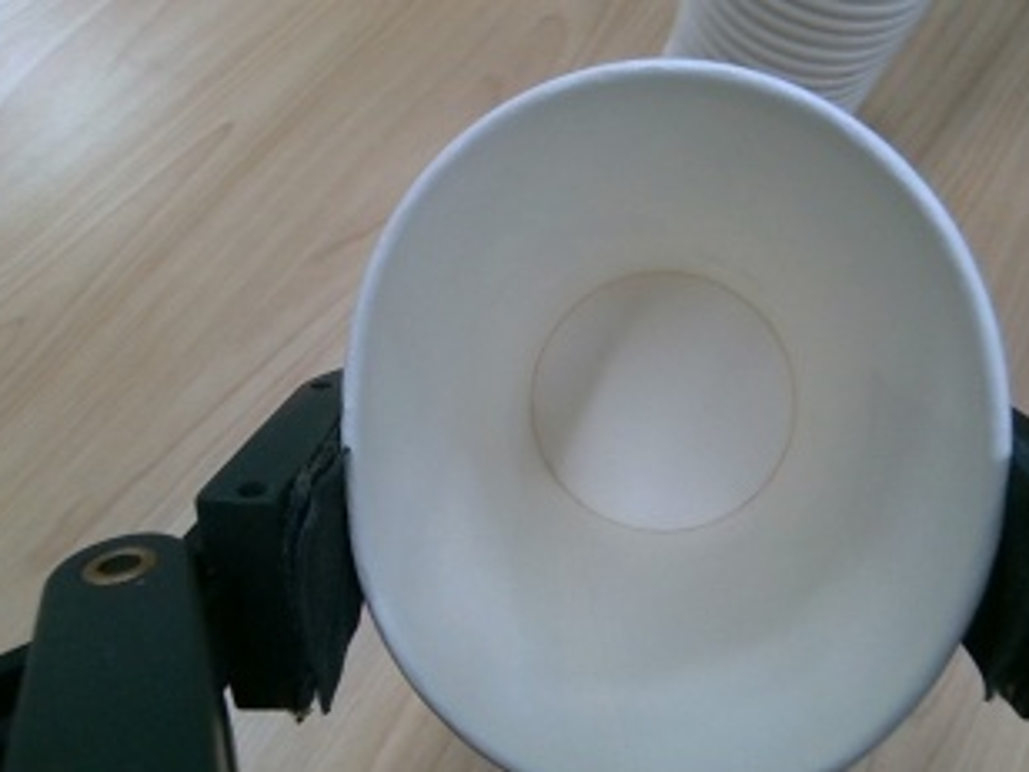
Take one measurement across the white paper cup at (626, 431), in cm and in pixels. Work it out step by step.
Physical size ~ 7.3 cm
Endpoints: (345, 431), (1007, 431)
Apparent size = 1007 - 345 = 662 px
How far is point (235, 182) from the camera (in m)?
0.241
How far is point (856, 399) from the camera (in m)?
0.098
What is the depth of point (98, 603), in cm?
6.2
